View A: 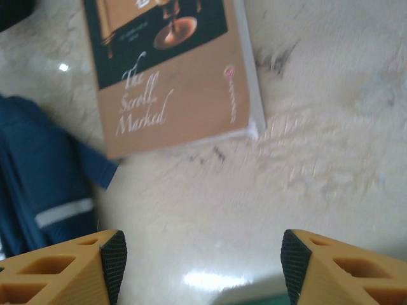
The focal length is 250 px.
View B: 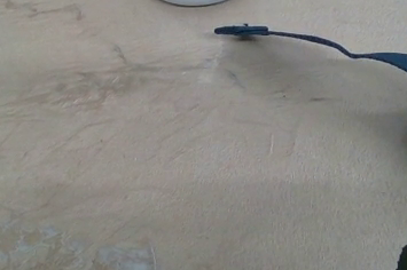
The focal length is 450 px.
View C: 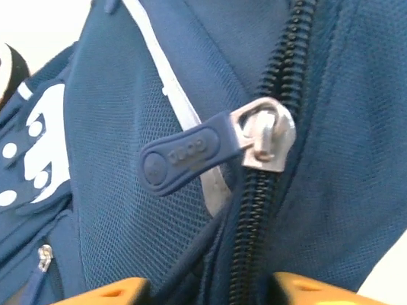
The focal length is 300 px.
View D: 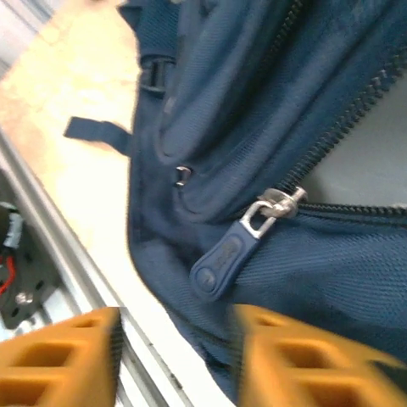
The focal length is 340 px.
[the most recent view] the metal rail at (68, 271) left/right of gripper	left
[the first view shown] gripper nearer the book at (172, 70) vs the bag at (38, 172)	book
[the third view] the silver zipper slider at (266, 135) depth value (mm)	74
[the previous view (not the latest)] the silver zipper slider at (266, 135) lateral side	right
